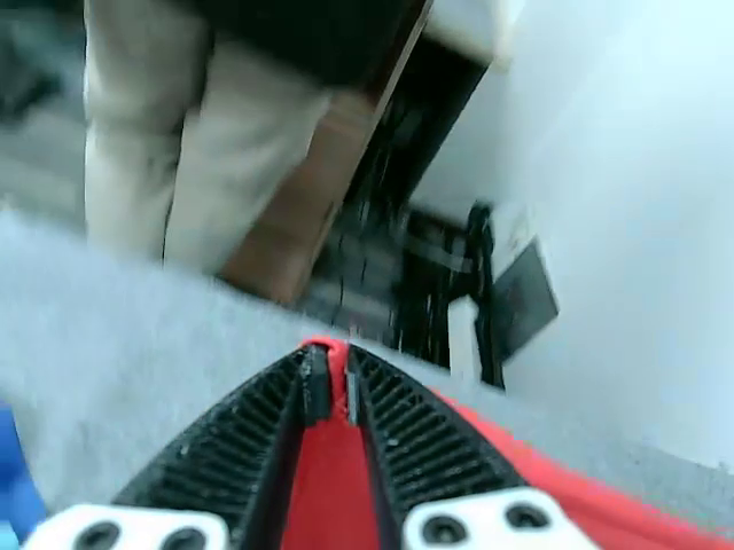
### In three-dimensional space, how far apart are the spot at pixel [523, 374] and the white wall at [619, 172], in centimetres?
approx. 48.9 cm

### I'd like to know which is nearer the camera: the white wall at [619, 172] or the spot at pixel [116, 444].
the spot at pixel [116, 444]

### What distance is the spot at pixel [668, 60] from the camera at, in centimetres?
approx. 91.3 cm

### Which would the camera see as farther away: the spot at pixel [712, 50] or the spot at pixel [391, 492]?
the spot at pixel [712, 50]

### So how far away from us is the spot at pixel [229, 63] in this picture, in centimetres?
approx. 64.0 cm

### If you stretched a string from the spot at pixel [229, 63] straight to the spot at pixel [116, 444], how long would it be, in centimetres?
approx. 45.4 cm

